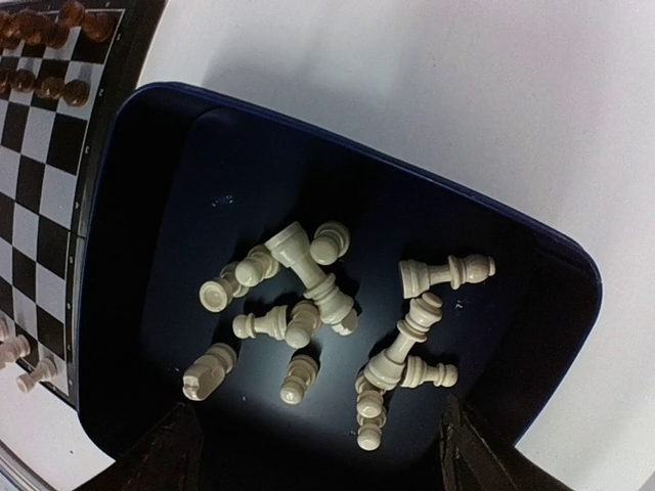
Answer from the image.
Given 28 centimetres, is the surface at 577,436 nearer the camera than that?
yes
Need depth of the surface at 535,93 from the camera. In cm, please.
Close to 13 centimetres.
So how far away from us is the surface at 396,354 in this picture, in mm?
Around 149 millimetres.
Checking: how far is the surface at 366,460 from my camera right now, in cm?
Roughly 18 centimetres.
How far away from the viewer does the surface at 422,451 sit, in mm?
Depth: 172 millimetres.
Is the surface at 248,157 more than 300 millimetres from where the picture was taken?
no
